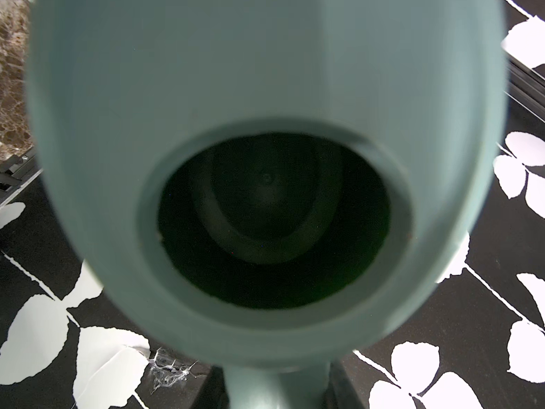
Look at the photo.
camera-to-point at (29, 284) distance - 12 in
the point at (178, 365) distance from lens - 12 in
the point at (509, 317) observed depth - 13 in
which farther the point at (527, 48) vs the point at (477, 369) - the point at (527, 48)
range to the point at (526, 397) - 12 in
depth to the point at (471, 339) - 13 in
